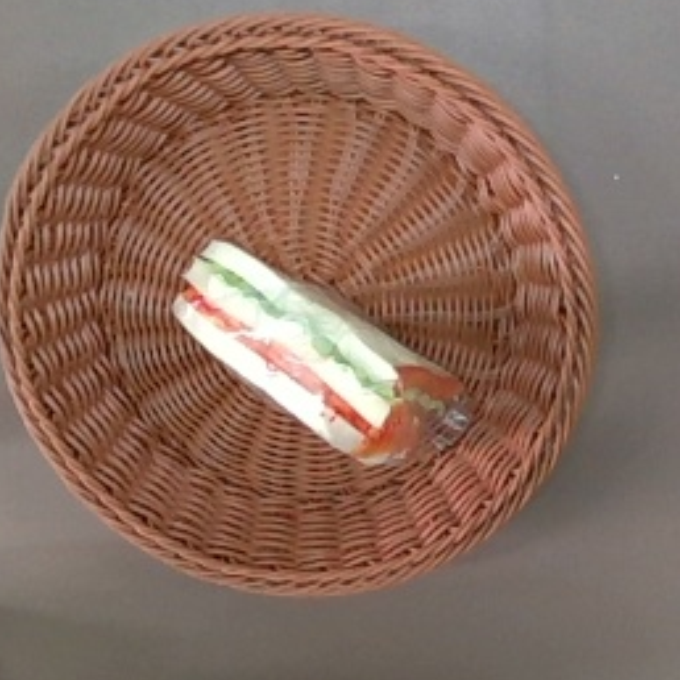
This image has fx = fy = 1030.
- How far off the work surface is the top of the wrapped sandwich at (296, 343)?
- roughly 12.8 centimeters
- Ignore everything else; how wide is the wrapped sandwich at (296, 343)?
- roughly 5.3 centimeters
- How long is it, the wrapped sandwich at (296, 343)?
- roughly 16.5 centimeters
